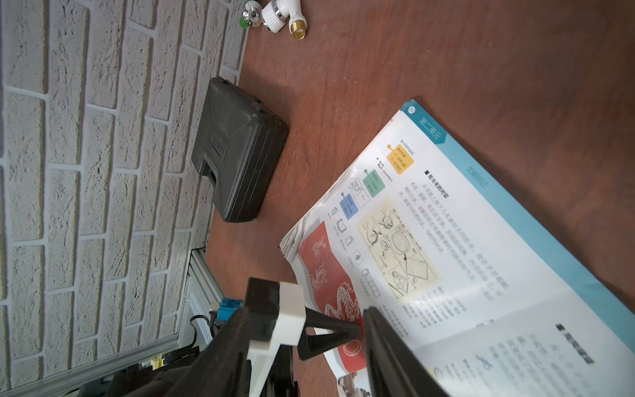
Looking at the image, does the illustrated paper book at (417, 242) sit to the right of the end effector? Yes.
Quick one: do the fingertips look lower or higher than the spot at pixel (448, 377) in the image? Higher.
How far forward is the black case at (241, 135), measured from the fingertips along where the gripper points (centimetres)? 29.4 centimetres.
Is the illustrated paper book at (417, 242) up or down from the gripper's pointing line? Down.
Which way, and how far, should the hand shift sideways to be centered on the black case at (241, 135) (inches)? Left: 4.4 inches.
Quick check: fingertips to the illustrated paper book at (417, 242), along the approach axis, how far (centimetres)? 11.7 centimetres.
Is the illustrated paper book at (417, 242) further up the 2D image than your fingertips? Yes.
